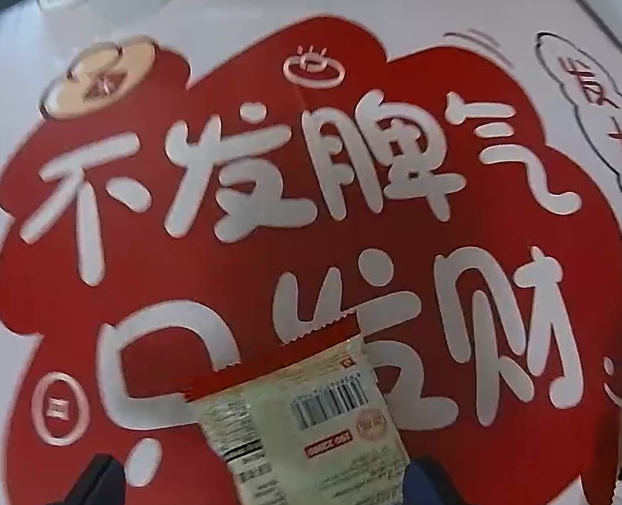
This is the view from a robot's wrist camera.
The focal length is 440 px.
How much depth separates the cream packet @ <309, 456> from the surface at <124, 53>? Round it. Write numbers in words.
Eleven centimetres

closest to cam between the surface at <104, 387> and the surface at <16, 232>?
The surface at <104, 387>

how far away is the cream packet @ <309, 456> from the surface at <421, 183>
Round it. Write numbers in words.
Thirteen centimetres

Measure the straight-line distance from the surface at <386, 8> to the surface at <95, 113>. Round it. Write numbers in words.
Twenty centimetres

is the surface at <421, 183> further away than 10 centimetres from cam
Yes

